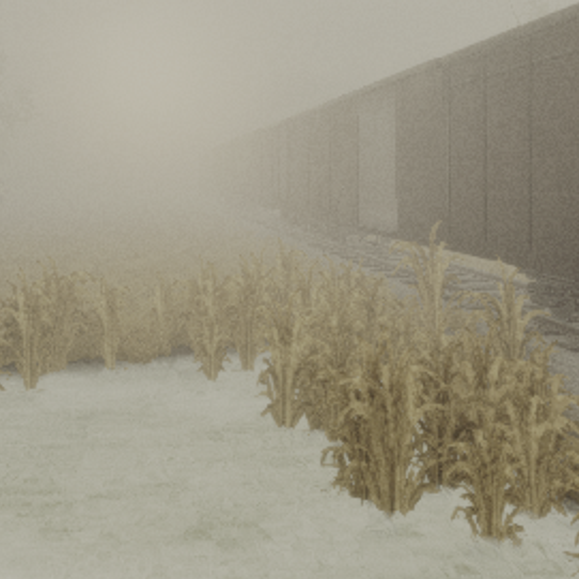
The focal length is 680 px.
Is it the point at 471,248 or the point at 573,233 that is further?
the point at 471,248

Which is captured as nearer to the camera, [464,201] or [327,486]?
[327,486]

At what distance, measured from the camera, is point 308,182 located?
2340 cm

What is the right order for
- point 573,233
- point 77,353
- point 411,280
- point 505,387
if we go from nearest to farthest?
point 505,387, point 573,233, point 77,353, point 411,280

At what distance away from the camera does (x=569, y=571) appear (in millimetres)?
6977

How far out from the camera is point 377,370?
23.7ft

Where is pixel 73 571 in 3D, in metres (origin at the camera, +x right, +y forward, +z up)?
(-2.06, 6.63, -2.59)

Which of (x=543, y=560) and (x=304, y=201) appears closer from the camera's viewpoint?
(x=543, y=560)

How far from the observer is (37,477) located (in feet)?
27.2

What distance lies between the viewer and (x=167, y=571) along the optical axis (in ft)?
22.1

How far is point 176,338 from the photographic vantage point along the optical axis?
13290 mm

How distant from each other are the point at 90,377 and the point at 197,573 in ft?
18.0

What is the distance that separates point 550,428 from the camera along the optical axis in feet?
23.0

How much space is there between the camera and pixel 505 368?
786 cm

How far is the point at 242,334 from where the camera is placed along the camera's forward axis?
38.6 feet

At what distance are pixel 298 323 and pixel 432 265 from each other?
394 cm

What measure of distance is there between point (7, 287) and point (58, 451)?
9.57 m

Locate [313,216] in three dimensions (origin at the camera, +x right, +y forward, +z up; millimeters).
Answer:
(666, 23135, 2550)

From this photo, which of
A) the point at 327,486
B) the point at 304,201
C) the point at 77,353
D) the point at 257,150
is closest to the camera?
the point at 327,486

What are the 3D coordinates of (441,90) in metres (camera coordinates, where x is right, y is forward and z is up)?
(2.84, 13.20, 3.87)

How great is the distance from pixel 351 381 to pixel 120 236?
26.9 metres

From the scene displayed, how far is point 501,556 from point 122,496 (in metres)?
3.93

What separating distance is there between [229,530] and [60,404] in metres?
4.11
